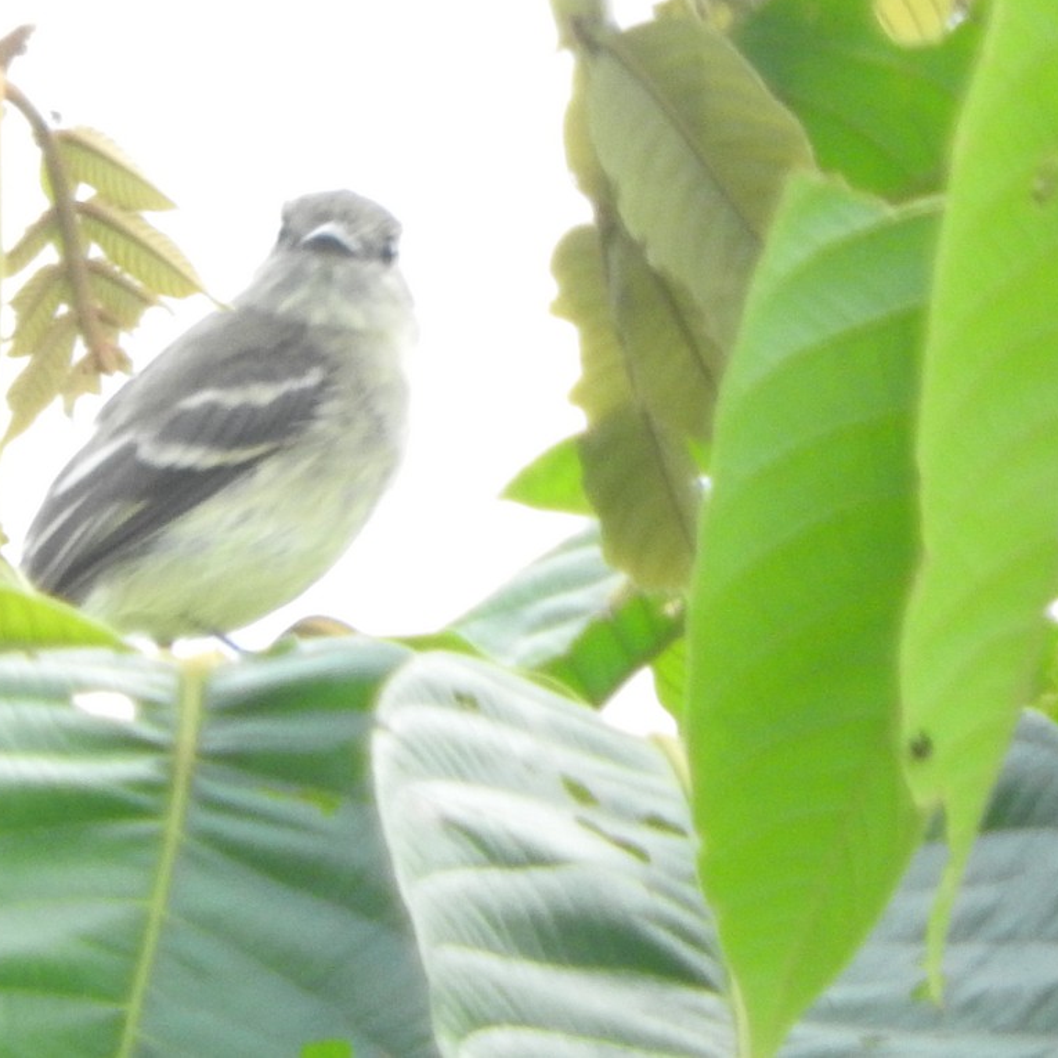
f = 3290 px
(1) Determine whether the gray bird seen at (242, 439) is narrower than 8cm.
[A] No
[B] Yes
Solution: B
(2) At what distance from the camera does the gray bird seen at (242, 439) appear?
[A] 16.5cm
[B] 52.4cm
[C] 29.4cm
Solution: B
